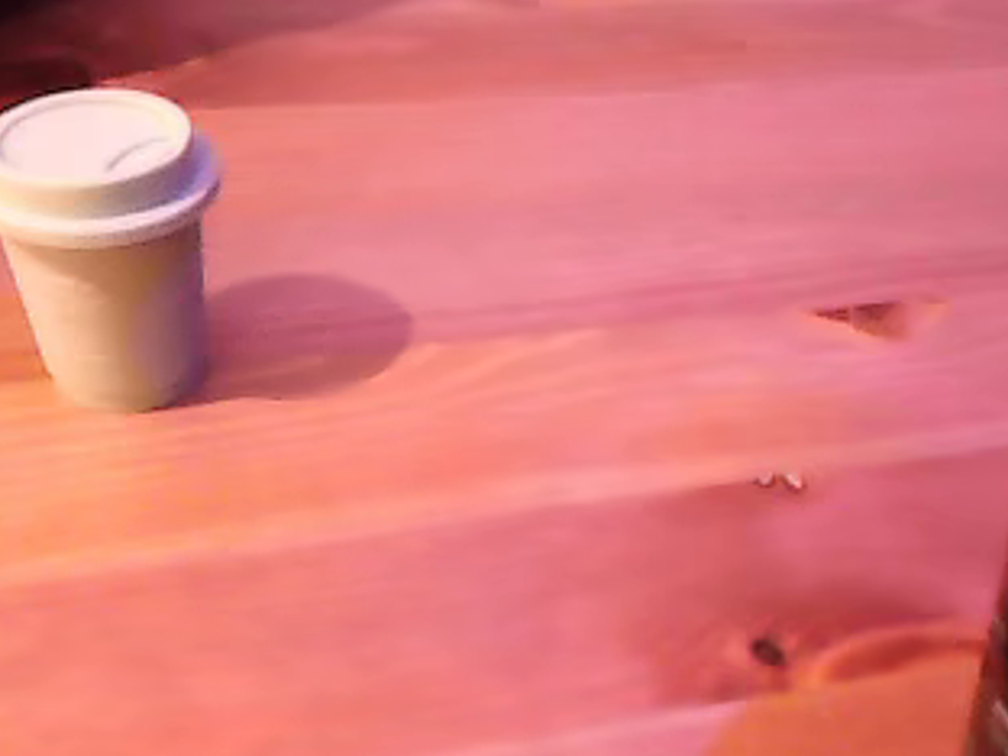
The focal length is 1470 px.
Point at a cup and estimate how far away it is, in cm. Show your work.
Position in the image: (95, 182)
Edge pixels: (20, 290), (214, 195)
Apparent size = sqrt((214 - 20)^2 + (290 - 195)^2) = 216 px
True size: about 3.3 cm
Distance = focal length * true size / apparent size = 1470 * 3.3 / 216 = 22.5 cm
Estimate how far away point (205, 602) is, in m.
0.21
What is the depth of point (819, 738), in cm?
20.4
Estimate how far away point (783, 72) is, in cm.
35.8
